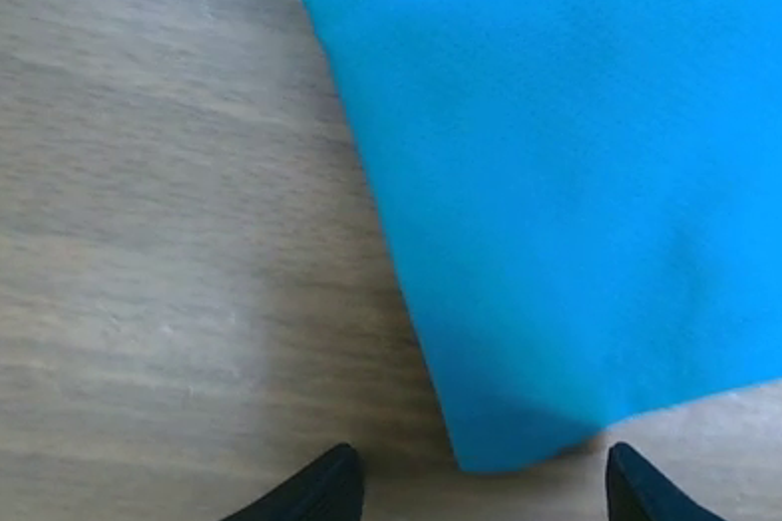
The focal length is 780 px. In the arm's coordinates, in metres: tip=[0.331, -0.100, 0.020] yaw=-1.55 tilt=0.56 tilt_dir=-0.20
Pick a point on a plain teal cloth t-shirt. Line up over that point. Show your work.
Plain teal cloth t-shirt: pixel (701, 136)
Spot straight below the gripper: (475, 453)
Error right in the image ≈ 0.040 m
Error up in the image ≈ 0.060 m
Image right, in the arm's axes = (cos(yaw), sin(yaw)) = (cos(-1.55), sin(-1.55)) = (0.021, -1.000)
Image up, in the arm's axes = (-sin(yaw), cos(yaw)) = (1.000, 0.021)
Move = error right * image right + error up * image up = 0.040 * (0.021, -1.000) + 0.060 * (1.000, 0.021) = (0.061, -0.039) m
Goal = tip + move = (0.331, -0.100) + (0.061, -0.039) = (0.392, -0.139) m
Length of the move = sqrt(0.061^2 + (-0.039)^2) = 0.072 m
Lined up before moving (within 0.02 m)? 0.072 >= 0.02, so no
